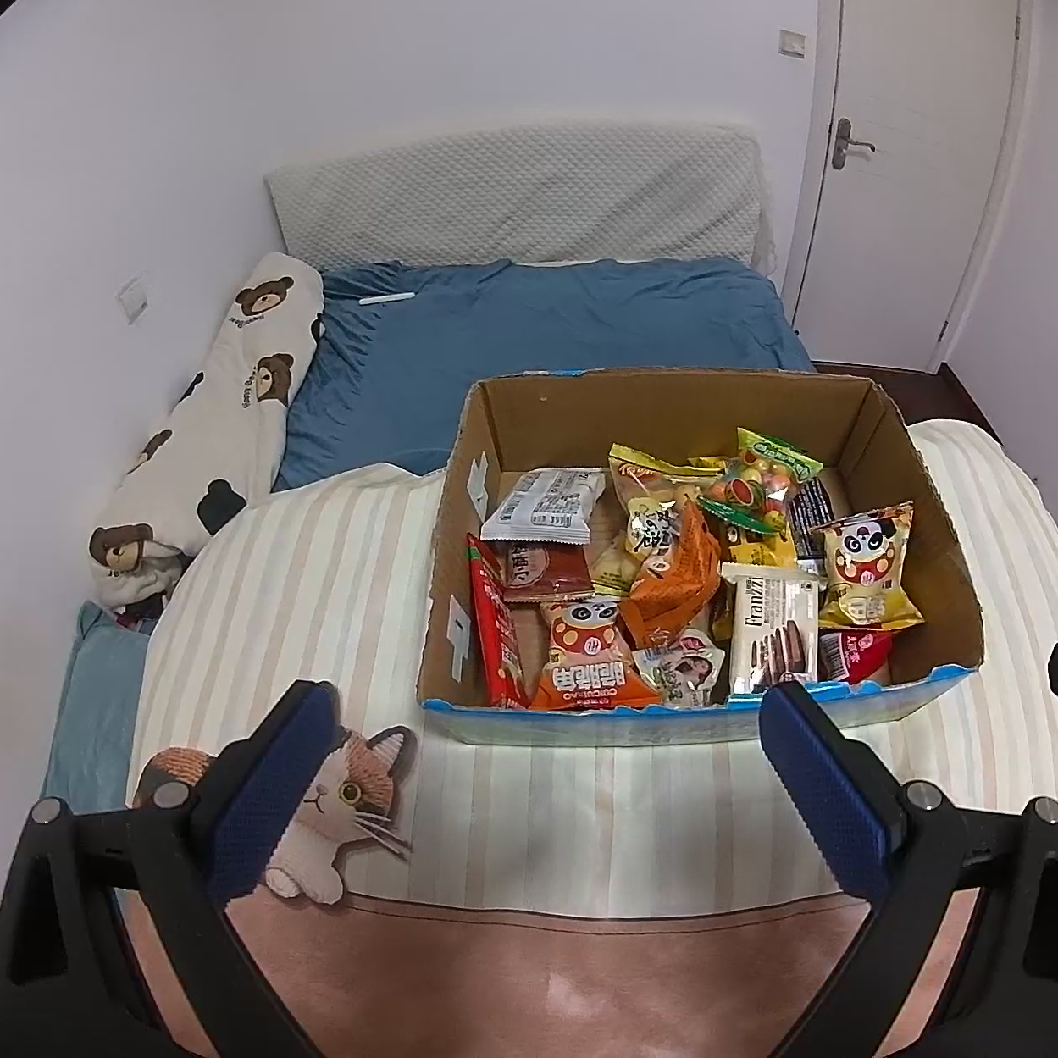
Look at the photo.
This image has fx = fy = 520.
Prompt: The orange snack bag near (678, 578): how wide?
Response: 5.0cm

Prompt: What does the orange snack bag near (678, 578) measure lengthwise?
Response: 9.2cm

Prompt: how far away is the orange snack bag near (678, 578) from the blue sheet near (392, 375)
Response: 100.2cm

